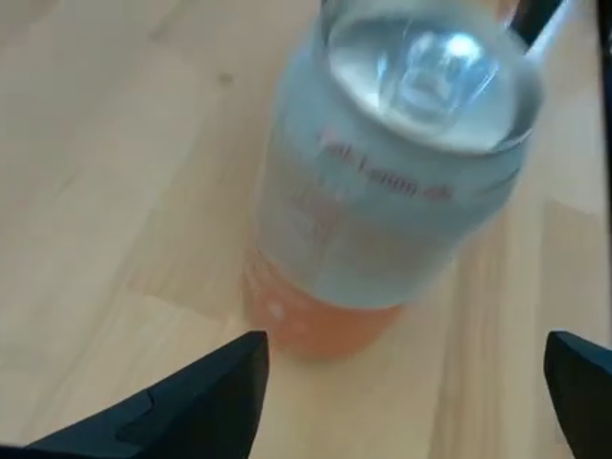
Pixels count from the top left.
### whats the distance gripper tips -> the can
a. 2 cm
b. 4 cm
b.

